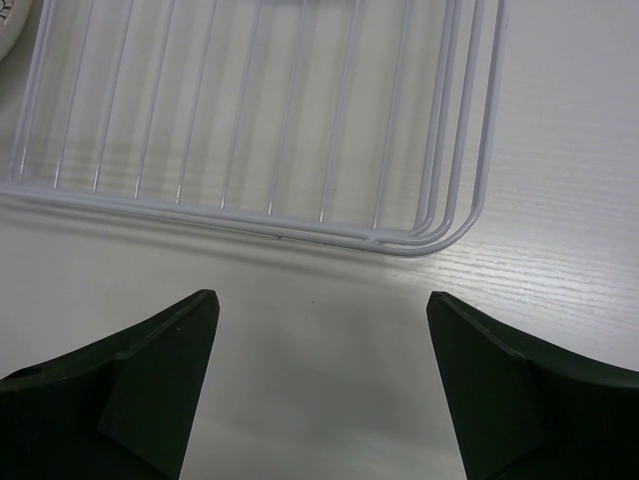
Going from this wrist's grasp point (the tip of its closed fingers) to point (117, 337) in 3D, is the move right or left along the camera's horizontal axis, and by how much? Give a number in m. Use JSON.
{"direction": "left", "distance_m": 0.049}

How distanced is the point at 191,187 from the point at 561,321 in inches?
9.17

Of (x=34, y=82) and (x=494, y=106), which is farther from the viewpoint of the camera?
(x=34, y=82)

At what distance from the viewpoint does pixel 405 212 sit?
8.99 inches

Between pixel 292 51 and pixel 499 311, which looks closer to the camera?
pixel 499 311

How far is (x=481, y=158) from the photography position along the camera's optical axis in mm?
223

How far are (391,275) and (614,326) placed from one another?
116 mm

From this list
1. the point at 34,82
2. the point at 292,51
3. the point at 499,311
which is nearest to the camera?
the point at 499,311

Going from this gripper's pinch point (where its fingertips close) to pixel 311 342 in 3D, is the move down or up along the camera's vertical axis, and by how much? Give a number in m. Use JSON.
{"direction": "down", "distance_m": 0.036}

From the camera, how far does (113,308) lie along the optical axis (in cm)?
25.8

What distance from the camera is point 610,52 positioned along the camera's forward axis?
0.217 meters

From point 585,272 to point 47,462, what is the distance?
23.2 cm

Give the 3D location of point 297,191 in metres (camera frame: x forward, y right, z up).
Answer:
(0.243, -0.018, 0.033)

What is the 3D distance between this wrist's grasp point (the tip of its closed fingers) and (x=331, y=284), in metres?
0.083

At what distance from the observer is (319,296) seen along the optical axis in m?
0.232

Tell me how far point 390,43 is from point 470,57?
49 mm

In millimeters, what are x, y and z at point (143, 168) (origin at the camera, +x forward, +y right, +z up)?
(268, -126, 52)

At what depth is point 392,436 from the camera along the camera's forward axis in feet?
0.704

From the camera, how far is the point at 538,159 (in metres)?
0.217

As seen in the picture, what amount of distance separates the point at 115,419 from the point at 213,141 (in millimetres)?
211

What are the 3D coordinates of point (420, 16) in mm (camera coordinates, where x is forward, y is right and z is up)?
(242, 58, 141)

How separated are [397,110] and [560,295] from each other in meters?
0.138

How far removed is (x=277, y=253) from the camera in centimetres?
24.1

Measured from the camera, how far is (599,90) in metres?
0.215

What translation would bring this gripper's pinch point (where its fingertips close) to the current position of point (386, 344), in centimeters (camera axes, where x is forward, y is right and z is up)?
(7.3, 3.7, -3.5)

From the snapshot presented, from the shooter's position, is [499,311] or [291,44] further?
[291,44]

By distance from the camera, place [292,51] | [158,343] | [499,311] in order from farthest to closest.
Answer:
[292,51] → [499,311] → [158,343]
